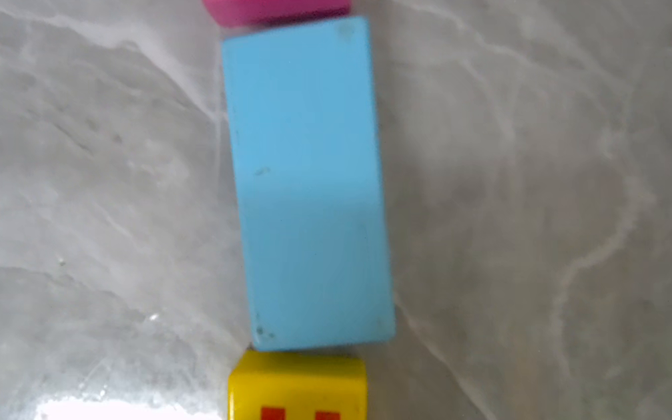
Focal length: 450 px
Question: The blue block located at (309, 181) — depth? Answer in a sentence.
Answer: From where the picture was taken, the blue block located at (309, 181) is about 87 mm away.

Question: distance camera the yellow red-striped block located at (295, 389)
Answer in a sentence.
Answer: Relative to the camera, the yellow red-striped block located at (295, 389) sits at a depth of 87 mm.

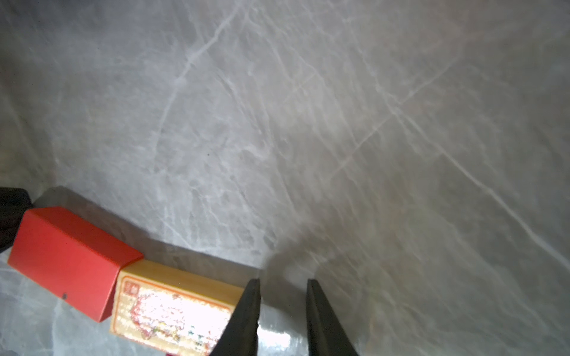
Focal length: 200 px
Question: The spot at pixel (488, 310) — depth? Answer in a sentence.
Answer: From where the picture was taken, the spot at pixel (488, 310) is about 89 mm away.

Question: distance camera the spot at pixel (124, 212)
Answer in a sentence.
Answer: Relative to the camera, the spot at pixel (124, 212) sits at a depth of 112 mm.

